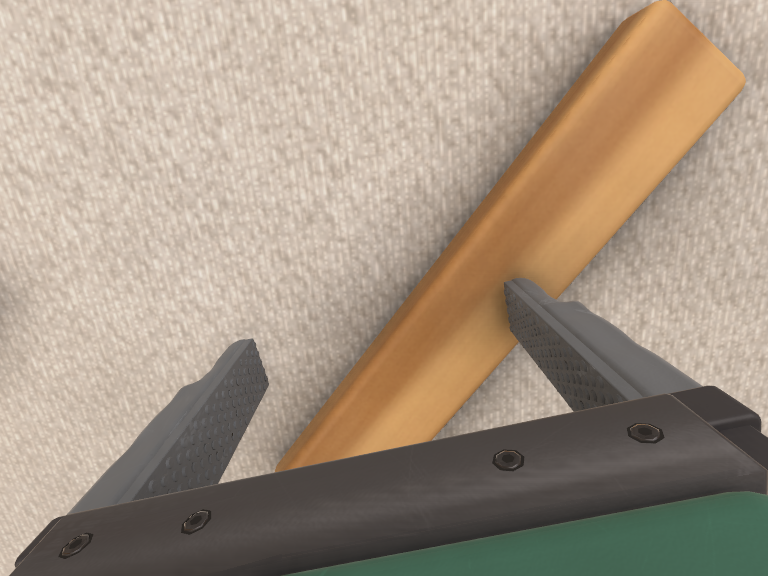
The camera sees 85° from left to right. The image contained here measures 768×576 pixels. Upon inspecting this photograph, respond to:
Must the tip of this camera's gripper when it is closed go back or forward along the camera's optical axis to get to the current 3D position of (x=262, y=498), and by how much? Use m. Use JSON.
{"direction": "back", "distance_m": 0.116}

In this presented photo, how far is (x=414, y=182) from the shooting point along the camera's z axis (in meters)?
0.195

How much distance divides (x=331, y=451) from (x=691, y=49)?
0.738 feet

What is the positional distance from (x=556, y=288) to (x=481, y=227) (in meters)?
0.043

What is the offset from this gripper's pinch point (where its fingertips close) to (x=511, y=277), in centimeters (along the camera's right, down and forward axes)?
(5.6, -2.5, -0.5)

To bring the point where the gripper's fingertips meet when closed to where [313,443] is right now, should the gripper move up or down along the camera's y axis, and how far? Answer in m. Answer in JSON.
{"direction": "down", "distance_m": 0.055}

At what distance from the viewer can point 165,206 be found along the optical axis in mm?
198

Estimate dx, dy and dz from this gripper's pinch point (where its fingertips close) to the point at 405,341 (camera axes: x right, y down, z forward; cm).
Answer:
(1.0, 0.3, 0.4)

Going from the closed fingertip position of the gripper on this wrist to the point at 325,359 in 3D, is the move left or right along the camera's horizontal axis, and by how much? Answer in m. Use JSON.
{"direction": "left", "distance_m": 0.030}

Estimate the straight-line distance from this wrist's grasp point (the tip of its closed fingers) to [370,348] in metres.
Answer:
0.027

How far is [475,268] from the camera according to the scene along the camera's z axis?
0.179m

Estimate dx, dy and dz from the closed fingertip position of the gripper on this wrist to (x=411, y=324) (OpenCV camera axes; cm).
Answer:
(1.3, -0.4, 0.2)

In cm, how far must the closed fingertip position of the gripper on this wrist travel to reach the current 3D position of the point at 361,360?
3.2

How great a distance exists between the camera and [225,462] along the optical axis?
138 mm

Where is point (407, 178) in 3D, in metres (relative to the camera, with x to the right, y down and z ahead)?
(0.011, -0.051, 0.195)

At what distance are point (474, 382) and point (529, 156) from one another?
10.2cm

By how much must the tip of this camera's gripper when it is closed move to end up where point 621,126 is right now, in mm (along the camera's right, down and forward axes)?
(93, -84, -22)

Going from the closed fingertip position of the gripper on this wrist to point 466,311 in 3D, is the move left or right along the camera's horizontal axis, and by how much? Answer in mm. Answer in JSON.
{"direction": "right", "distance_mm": 37}

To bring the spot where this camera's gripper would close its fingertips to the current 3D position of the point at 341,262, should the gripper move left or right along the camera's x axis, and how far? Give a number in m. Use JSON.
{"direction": "left", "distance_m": 0.020}

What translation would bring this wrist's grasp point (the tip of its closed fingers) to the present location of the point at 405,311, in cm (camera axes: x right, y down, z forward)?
(1.1, -1.0, 0.9)
